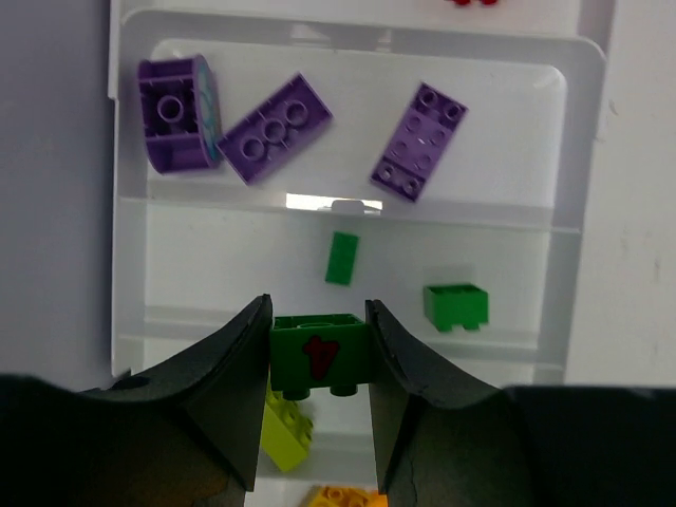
Check if the dark green brick @ (319, 357) is closer to camera than the spot at (359, 67).
[A] Yes
[B] No
=> [A] Yes
Quick sanity check: the spot at (69, 169) more than 50 centimetres out from the camera?
[A] No
[B] Yes
=> [A] No
is the spot at (519, 170) further away than 40 centimetres from cam
[A] No
[B] Yes
=> [A] No
The spot at (221, 355) closer than the spot at (368, 472)?
[A] No
[B] Yes
=> [B] Yes
what depth is the spot at (243, 131) at
[A] 83 centimetres
[B] 45 centimetres
[C] 24 centimetres
[D] 13 centimetres
=> [C] 24 centimetres
Q: distance between the dark green brick @ (319, 357) and the spot at (221, 355)?
[A] 9 centimetres
[B] 40 centimetres
[C] 4 centimetres
[D] 19 centimetres
=> [C] 4 centimetres
What's the distance from my viewpoint to the spot at (176, 271)?
[A] 27 centimetres
[B] 14 centimetres
=> [A] 27 centimetres
